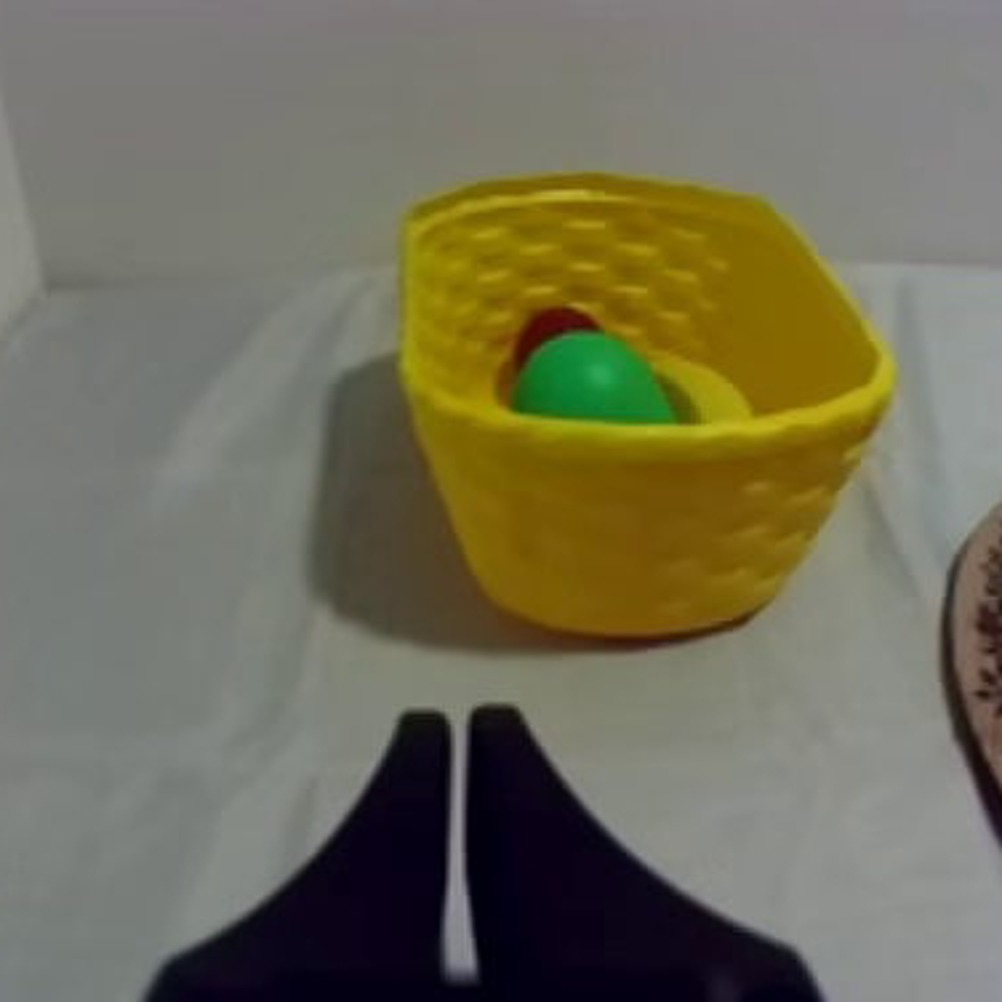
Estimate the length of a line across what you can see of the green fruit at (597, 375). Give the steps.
Physical size ≈ 6.2 cm
Endpoints: (523, 369), (655, 381)
Apparent size = √((655 - 523)² + (381 - 369)²) = 133 px
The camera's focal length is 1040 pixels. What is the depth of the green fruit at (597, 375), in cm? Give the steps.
Depth = focal length × physical size / apparent size = 1040 × 6.2 / 133 = 48.5 cm
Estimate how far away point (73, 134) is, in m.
0.686
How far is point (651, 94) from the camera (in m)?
0.638
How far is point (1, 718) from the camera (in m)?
0.411
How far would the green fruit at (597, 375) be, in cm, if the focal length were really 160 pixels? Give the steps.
Depth = focal length × physical size / apparent size = 160 × 6.2 / 133 = 7.5 cm
